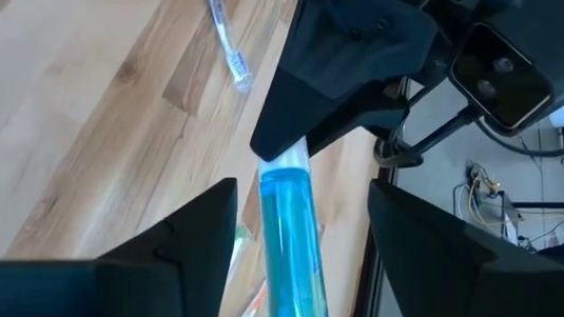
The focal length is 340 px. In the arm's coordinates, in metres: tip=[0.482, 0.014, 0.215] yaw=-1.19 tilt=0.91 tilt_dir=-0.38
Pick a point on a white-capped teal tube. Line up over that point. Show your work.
White-capped teal tube: pixel (297, 304)
Going straight down, the gripper lands at: (95, 207)
Gap right in the image: about 0.009 m
Gap up in the image: about -0.037 m
Image right, in the arm's axes = (cos(yaw), sin(yaw)) = (cos(-1.19), sin(-1.19)) = (0.372, -0.928)
Image up, in the arm's axes = (-sin(yaw), cos(yaw)) = (0.928, 0.372)
Move = gap right * image right + gap up * image up = 0.009 * (0.372, -0.928) + (-0.037) * (0.928, 0.372) = (-0.031, -0.022) m
Goal = tip + move = (0.482, 0.014) + (-0.031, -0.022) = (0.451, -0.008) m
Length of the move = sqrt((-0.031)^2 + (-0.022)^2) = 0.038 m
Already lined up (within 0.02 m)? 0.038 >= 0.02, so no
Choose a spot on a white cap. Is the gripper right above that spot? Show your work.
White cap: pixel (293, 159)
Going straight down, the gripper lands at: (95, 207)
Gap right in the image: about 0.019 m
Gap up in the image: about 0.015 m
Image right, in the arm's axes = (cos(yaw), sin(yaw)) = (cos(-1.19), sin(-1.19)) = (0.372, -0.928)
Image up, in the arm's axes = (-sin(yaw), cos(yaw)) = (0.928, 0.372)
Move = gap right * image right + gap up * image up = 0.019 * (0.372, -0.928) + 0.015 * (0.928, 0.372) = (0.021, -0.012) m
Goal = tip + move = (0.482, 0.014) + (0.021, -0.012) = (0.503, 0.002) m
Length of the move = sqrt(0.021^2 + (-0.012)^2) = 0.024 m
Lined up (within 0.02 m)? 0.024 >= 0.02, so no
